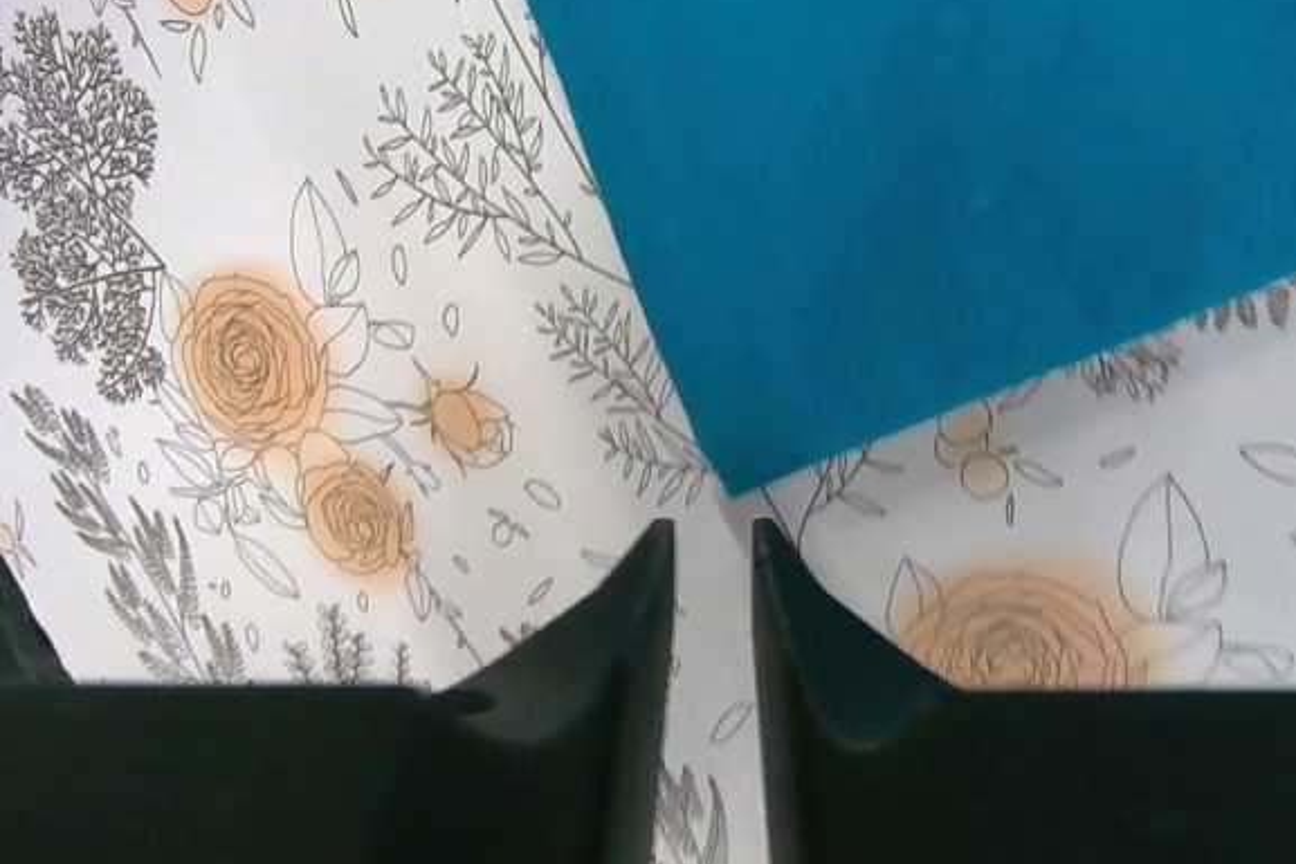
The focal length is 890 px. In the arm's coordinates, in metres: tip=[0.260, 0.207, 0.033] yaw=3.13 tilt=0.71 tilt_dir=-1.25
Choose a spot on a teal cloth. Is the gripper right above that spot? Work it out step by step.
Teal cloth: at (931, 135)
Where the gripper would land: (741, 504)
Error right in the picture: about 0.033 m
Error up in the picture: about 0.065 m
Picture right, in the arm's axes = (cos(yaw), sin(yaw)) = (cos(3.13), sin(3.13)) = (-1.000, 0.012)
Picture up, in the arm's axes = (-sin(yaw), cos(yaw)) = (-0.012, -1.000)
Move = error right * picture right + error up * picture up = 0.033 * (-1.000, 0.012) + 0.065 * (-0.012, -1.000) = (-0.034, -0.065) m
New position = tip + move = (0.260, 0.207) + (-0.034, -0.065) = (0.226, 0.142) m
Length of the move = sqrt((-0.034)^2 + (-0.065)^2) = 0.073 m
Lined up (within 0.02 m)? 0.073 >= 0.02, so no
